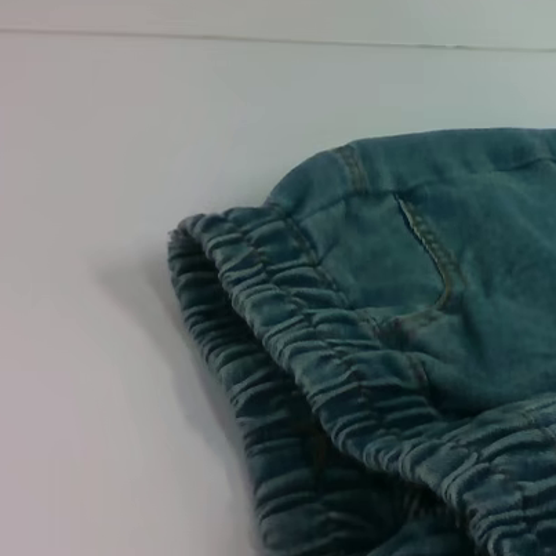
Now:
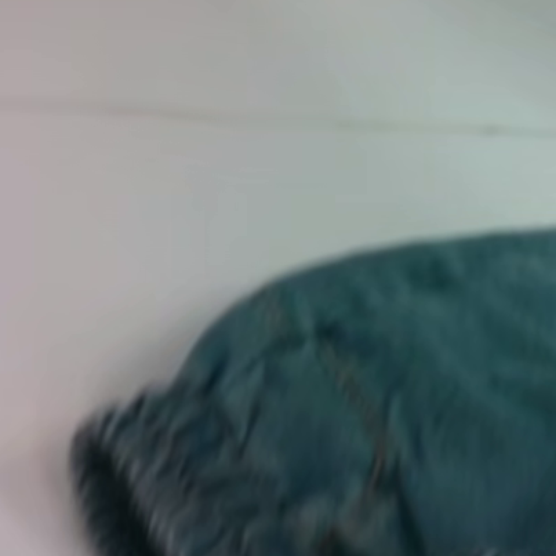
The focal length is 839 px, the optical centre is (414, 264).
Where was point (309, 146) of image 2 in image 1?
[393, 49]
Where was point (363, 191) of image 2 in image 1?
[448, 91]
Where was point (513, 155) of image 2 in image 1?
out of view
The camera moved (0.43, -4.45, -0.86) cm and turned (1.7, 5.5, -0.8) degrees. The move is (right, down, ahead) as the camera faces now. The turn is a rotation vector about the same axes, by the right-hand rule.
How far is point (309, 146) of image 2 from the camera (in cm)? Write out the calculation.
In image 1: (393, 49)
Lens distortion: small
Without the rotation = (393, 49) rotated by (-1.7, -5.5, 0.8) degrees = (315, 73)
Disparity in y = 73 − 146 = -73 px
Pixels from centre = 73 − 264 = -191 px
Depth = (focal length × move down − pixels from centre × move ahead) ÷ disparity = (839 × (-4.45) − (-191) × (-0.86)) ÷ (-73) = (-3733.55 − 164.26) ÷ (-73) = -3897.81 ÷ (-73) = 53.4 cm
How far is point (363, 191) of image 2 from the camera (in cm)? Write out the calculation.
In image 1: (448, 91)
Lens distortion: small
Without the rotation = (448, 91) rotated by (-1.7, -5.5, 0.8) degrees = (370, 117)
Disparity in y = 117 − 191 = -74 px
Pixels from centre = 117 − 264 = -147 px
Depth = (focal length × move down − pixels from centre × move ahead) ÷ disparity = (839 × (-4.45) − (-147) × (-0.86)) ÷ (-74) = (-3733.55 − 126.42) ÷ (-74) = -3859.97 ÷ (-74) = 52.2 cm
